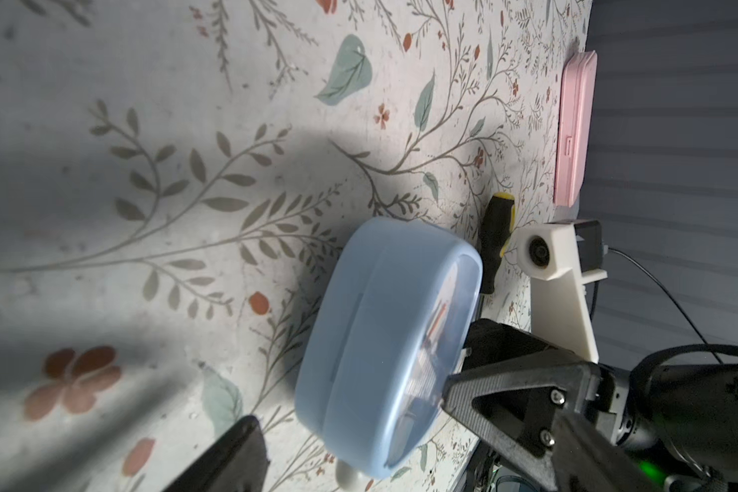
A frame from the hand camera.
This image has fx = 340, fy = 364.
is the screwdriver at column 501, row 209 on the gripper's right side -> yes
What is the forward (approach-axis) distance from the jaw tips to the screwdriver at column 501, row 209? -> approx. 187 mm
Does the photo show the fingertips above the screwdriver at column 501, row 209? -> no
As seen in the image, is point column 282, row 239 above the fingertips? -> yes
